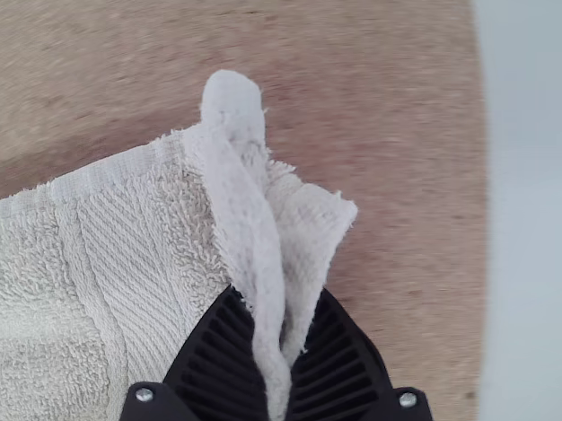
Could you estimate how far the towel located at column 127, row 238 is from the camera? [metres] 0.129
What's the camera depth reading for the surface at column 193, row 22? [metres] 0.135
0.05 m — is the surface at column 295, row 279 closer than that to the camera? Nope
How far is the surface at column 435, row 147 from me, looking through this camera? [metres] 0.130
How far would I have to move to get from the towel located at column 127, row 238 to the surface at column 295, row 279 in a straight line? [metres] 0.047
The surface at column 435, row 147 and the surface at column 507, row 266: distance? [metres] 0.040
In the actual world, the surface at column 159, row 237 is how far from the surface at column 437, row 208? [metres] 0.075
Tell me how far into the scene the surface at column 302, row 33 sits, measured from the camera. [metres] 0.133
